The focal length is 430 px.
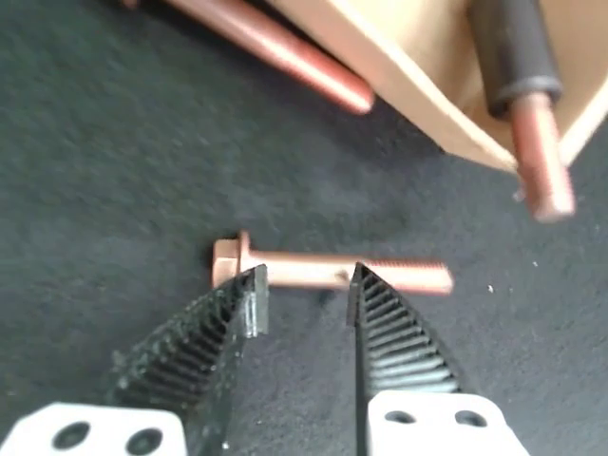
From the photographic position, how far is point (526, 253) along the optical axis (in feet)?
0.51

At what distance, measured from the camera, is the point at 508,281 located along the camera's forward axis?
157 mm

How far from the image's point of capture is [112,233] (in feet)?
0.41

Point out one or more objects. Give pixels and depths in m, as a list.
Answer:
- box wall [380,66]: 0.113 m
- black sleeve [513,43]: 0.120 m
- copper bolt [332,272]: 0.137 m

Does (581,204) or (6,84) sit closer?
(6,84)

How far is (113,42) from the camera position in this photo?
0.11 metres

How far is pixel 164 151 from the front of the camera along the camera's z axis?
12.2 cm

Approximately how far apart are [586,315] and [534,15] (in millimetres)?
114

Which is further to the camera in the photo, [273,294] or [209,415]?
[273,294]

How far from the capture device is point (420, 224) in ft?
0.47

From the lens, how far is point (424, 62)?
13.6 cm

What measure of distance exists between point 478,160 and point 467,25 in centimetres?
4.5

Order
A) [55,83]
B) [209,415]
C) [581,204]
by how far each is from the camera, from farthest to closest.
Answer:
[581,204] → [55,83] → [209,415]

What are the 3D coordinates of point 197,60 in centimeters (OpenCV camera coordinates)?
(-2.9, -4.7, 11.9)

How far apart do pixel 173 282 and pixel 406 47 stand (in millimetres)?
102

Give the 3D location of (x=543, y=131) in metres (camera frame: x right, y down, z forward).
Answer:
(0.063, -0.026, 0.112)

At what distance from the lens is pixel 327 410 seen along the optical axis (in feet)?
0.50

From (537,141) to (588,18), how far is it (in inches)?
1.96
